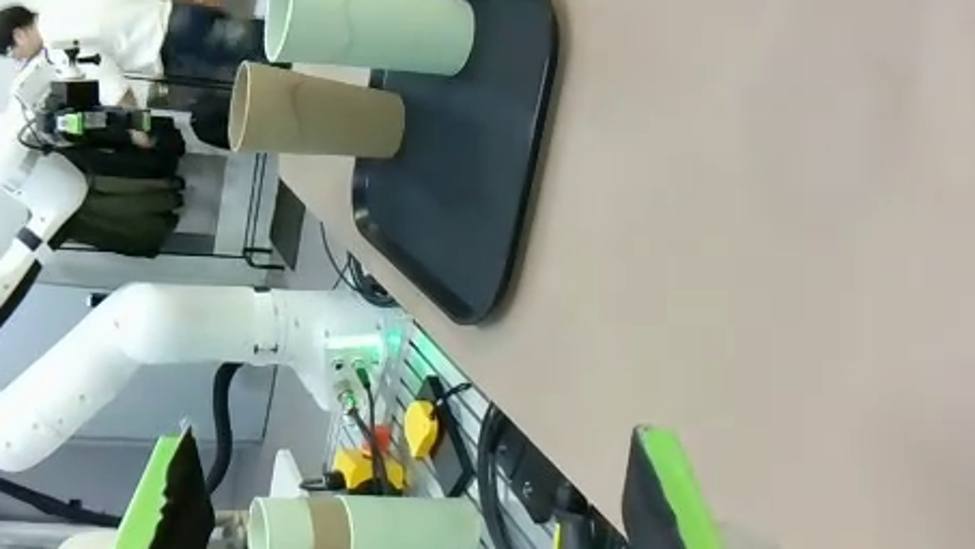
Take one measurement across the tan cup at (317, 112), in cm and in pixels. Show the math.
Real size ~ 7.0 cm
Edge pixels: (314, 153), (320, 78)
Size in pixels = sqrt((320 - 314)**2 + (153 - 78)**2) = 75 px
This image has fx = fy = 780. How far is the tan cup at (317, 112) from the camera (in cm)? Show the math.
Depth = focal length * real size / size in pixels = 780 * 7.0 / 75 = 72.8 cm
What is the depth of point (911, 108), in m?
0.26
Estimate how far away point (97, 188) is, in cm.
395.6
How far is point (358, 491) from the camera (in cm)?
101.3
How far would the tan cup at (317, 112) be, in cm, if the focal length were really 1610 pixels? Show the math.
Depth = focal length * real size / size in pixels = 1610 * 7.0 / 75 = 150.3 cm
